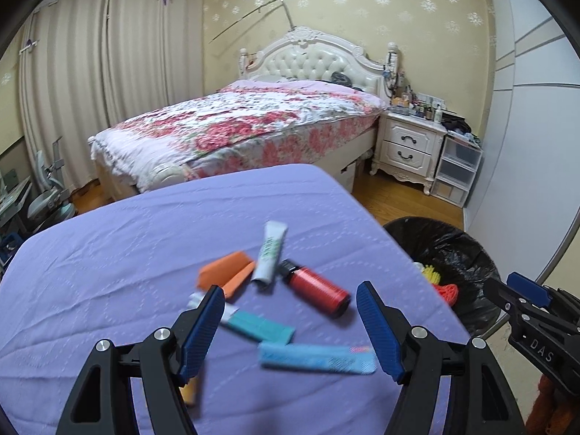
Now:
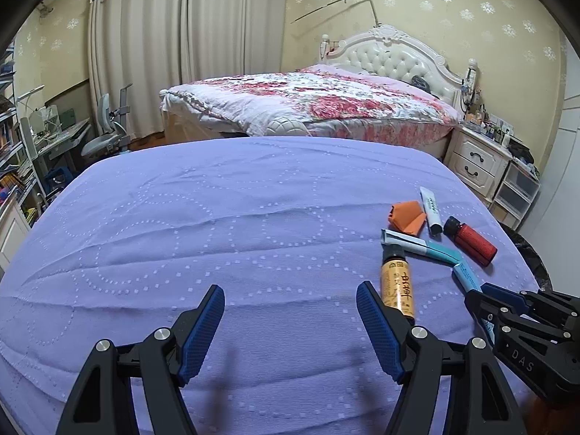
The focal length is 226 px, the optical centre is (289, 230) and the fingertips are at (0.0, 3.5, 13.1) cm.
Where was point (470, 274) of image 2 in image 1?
[287, 345]
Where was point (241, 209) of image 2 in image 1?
[95, 290]
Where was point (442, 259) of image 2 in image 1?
[246, 333]
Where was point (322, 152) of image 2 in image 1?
[176, 205]
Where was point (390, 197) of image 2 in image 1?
[223, 248]
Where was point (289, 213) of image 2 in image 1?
[124, 289]
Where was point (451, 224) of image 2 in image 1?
[285, 270]
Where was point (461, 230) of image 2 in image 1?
[294, 276]
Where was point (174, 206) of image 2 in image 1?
[60, 292]
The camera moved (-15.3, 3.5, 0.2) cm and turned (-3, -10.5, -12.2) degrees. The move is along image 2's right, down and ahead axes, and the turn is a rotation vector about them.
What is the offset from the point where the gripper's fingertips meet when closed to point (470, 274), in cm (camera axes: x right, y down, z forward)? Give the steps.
Same point in image 1: (287, 345)
Lens distortion: too large to triangulate
Depth by eye ≈ 15.3 cm
Right of the camera ≈ 16.4 cm
Down from the camera ≈ 4.0 cm
Offset = (right, down, depth) − fingertips = (16.4, 4.0, 15.3) − (0.0, 3.5, 13.1) = (16.4, 0.5, 2.2) cm
Would closing now pinch that exact spot? no
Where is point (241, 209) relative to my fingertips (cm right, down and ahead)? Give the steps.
Same point in image 1: (95, 290)
Lens distortion: too large to triangulate
Depth by eye ≈ 22.6 cm
Right of the camera = (x − centre x) × depth ÷ focal length = (241 − 289) × 22.6 ÷ 226 = -4.8 cm
Down from the camera = (y − centre y) × depth ÷ focal length = (209 − 230) × 22.6 ÷ 226 = -2.1 cm
Offset = (right, down, depth) − fingertips = (-4.8, -2.1, 22.6) − (0.0, 3.5, 13.1) = (-4.8, -5.6, 9.5) cm
Would closing now pinch that exact spot? no
